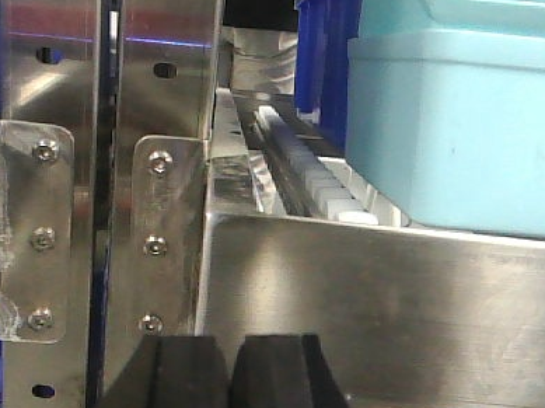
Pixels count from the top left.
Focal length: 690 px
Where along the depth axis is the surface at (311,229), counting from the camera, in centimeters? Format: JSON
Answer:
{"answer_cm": 26.3}
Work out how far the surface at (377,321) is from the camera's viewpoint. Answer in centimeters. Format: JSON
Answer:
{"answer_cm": 27.3}
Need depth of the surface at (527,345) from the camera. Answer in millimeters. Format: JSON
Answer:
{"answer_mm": 279}
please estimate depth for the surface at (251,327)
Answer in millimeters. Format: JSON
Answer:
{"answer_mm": 264}
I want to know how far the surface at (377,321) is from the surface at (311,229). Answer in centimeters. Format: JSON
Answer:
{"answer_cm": 4.5}
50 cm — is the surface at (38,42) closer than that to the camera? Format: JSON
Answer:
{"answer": true}
